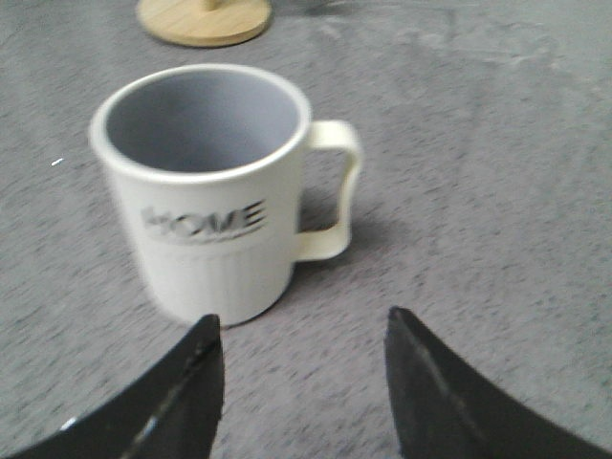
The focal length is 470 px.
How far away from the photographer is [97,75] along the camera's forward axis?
1.309ft

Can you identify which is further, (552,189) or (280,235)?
(552,189)

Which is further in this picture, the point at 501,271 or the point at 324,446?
the point at 501,271

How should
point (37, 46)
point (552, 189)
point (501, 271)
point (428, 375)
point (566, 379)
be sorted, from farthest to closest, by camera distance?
point (37, 46) > point (552, 189) > point (501, 271) > point (566, 379) > point (428, 375)

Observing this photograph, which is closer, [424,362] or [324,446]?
[424,362]

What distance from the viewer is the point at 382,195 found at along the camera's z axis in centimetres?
30.1

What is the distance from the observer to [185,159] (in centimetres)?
23.5

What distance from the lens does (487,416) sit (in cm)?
7.0

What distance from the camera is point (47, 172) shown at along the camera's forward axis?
30.6 cm

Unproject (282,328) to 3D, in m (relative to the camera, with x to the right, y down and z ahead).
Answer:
(-0.010, 0.054, 0.230)

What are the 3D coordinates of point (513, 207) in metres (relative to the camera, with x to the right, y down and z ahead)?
(0.132, -0.007, 0.297)

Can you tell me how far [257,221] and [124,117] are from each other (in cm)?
7.2

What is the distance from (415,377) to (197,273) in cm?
12.6

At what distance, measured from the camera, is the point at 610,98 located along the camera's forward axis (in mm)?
398

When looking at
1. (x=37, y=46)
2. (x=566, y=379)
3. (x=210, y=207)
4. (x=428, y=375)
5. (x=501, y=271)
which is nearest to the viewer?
(x=428, y=375)

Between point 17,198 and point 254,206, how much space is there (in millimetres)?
191

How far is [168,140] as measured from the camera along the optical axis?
0.731ft

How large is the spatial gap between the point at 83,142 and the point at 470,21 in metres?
0.405

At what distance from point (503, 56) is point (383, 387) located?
362 mm

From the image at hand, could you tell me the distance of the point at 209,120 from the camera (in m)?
0.228

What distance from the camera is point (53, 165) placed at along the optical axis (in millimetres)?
311

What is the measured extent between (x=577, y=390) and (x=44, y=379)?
23.5 cm

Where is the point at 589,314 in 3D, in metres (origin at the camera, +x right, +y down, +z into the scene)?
(0.145, 0.049, 0.241)
